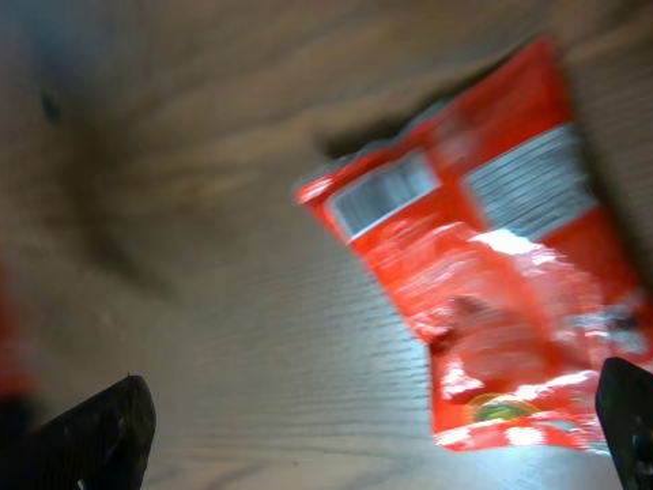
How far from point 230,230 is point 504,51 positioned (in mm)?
160

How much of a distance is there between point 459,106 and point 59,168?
0.792 feet

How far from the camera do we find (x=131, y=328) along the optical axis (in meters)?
0.306

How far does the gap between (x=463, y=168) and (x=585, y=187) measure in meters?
0.045

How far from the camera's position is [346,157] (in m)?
0.204

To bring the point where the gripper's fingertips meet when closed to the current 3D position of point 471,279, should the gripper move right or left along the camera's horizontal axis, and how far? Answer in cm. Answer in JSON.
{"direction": "right", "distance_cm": 5.0}

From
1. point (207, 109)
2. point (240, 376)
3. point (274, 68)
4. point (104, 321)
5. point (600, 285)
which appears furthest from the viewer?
point (104, 321)

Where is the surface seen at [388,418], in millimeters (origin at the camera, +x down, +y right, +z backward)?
(98, 36, -248)

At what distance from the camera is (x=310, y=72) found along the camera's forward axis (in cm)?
19.7

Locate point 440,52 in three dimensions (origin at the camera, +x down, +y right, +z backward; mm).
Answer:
(-77, 46, -173)

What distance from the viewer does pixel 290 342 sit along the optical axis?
0.256m

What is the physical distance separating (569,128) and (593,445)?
0.133 m

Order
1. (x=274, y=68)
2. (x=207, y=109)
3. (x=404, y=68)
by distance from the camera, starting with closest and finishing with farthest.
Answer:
(x=404, y=68) < (x=274, y=68) < (x=207, y=109)

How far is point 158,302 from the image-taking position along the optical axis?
28.8cm

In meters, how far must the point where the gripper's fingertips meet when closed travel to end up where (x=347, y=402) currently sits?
0.170

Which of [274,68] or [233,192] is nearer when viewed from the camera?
[274,68]

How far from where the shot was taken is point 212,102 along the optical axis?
222 millimetres

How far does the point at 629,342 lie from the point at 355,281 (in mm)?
122

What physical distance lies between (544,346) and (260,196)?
14.9 cm

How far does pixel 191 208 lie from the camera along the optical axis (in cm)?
25.1

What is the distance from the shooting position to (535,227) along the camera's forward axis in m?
0.147

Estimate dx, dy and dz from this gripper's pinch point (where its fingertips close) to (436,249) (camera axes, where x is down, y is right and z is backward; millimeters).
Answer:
(-33, 34, -72)

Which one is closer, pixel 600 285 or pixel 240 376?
pixel 600 285

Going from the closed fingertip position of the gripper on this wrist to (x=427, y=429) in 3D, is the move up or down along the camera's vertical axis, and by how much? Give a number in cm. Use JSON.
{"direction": "down", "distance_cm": 6.8}

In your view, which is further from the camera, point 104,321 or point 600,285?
point 104,321

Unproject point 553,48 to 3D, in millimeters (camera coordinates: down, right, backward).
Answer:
(-73, 85, -157)

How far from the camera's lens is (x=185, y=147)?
0.238 metres
